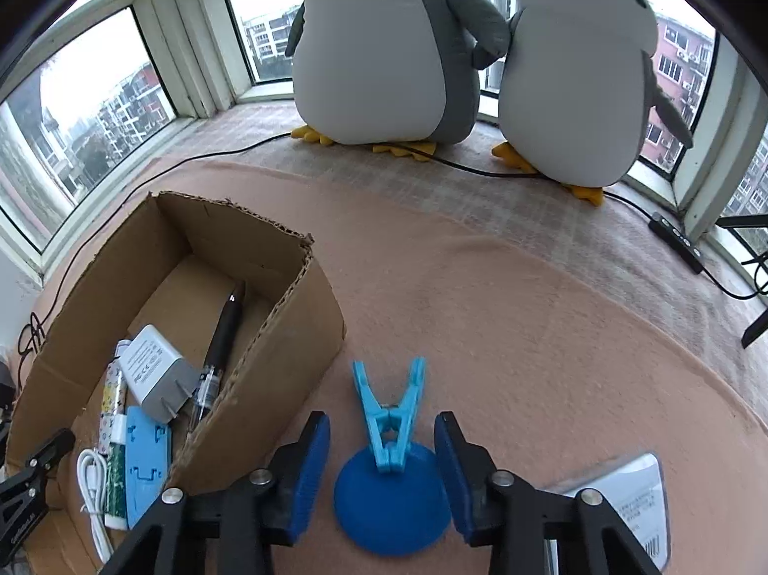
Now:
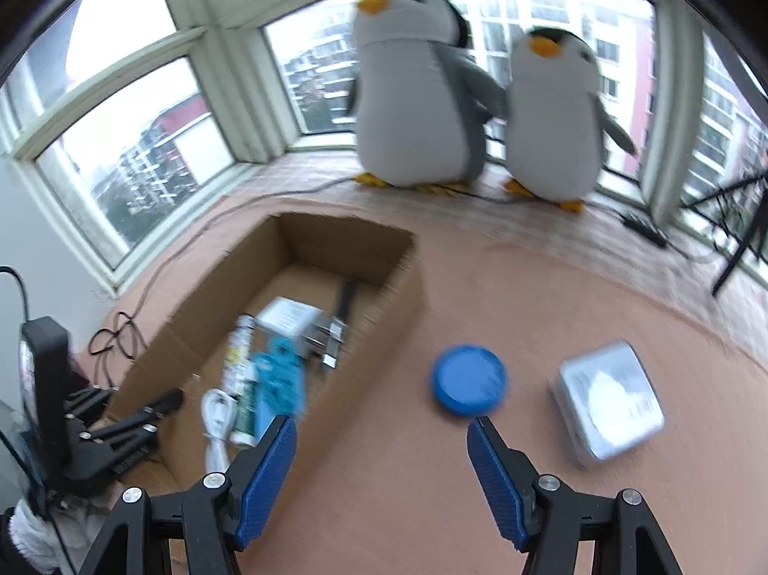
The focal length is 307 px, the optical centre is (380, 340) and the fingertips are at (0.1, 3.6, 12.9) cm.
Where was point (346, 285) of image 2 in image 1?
[234, 306]
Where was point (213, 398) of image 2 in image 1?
[86, 461]
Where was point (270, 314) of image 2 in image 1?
[129, 357]
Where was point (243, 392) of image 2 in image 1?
[110, 459]
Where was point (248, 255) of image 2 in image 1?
[124, 255]
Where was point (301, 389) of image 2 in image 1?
[165, 467]
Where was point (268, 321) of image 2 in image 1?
[126, 367]
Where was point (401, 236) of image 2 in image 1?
[287, 238]
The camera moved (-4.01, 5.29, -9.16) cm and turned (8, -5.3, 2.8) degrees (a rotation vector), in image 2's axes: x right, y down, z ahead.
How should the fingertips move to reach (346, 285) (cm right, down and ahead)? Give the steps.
Same point in image 1: (234, 306)
Lens distortion: too large to triangulate
Depth ≈ 25.4 cm
Right of the camera = (x − centre x) × depth / focal length = (346 − 380) × 25.4 / 307 = -2.8 cm
Down from the camera = (y − centre y) × depth / focal length = (285 − 340) × 25.4 / 307 = -4.6 cm
From the fingertips = (right, down, depth) − fingertips = (-2.8, -4.6, 25.4) − (0.1, 3.6, 12.9) = (-2.9, -8.2, 12.5) cm
Between the fingers? no
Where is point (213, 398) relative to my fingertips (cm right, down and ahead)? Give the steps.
Same point in image 1: (86, 461)
Lens distortion: too large to triangulate
Depth ≈ 20.7 cm
Right of the camera ≈ -12.8 cm
Down from the camera ≈ 4.5 cm
From the fingertips = (right, down, depth) − fingertips = (-12.8, 4.5, 20.7) − (0.1, 3.6, 12.9) = (-12.9, 0.9, 7.8) cm
Between the fingers? no
